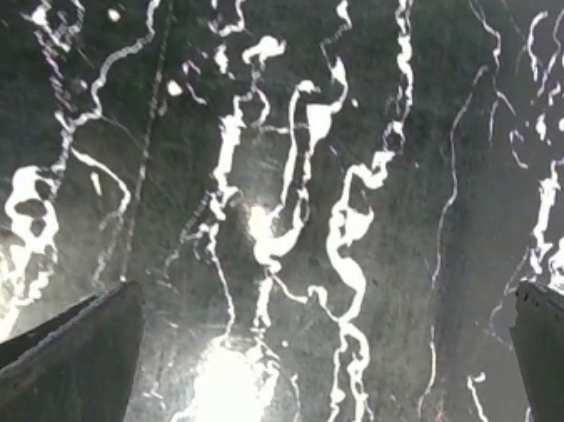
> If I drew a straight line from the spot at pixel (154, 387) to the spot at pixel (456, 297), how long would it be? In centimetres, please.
Just about 17.8 cm.
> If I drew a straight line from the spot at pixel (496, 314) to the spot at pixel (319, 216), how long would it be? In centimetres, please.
Just about 12.2 cm.
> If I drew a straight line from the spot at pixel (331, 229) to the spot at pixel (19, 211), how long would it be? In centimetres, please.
Just about 16.5 cm.
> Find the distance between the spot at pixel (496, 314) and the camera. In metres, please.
Its depth is about 0.379 m.
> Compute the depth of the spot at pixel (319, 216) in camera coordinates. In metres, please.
The spot at pixel (319, 216) sits about 0.366 m away.
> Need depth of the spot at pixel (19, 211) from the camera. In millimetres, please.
Its depth is about 350 mm.
